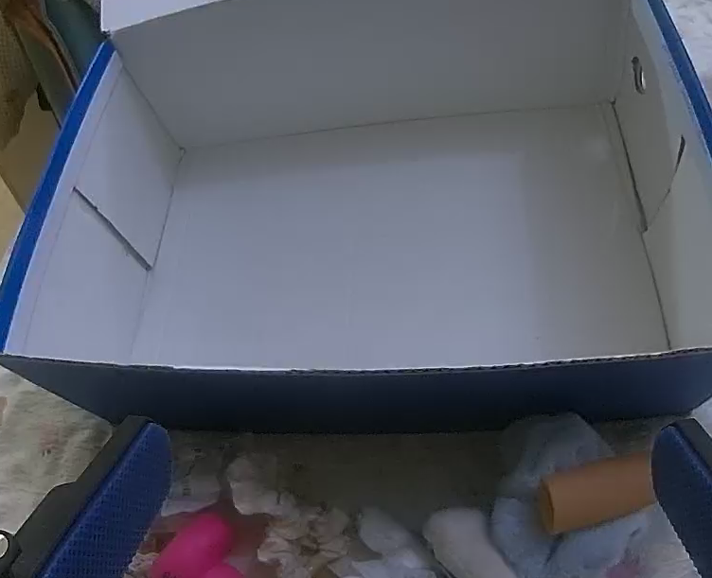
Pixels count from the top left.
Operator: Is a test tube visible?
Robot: no
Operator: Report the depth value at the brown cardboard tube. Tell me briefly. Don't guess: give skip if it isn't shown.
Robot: I'd say 19.2 centimeters.
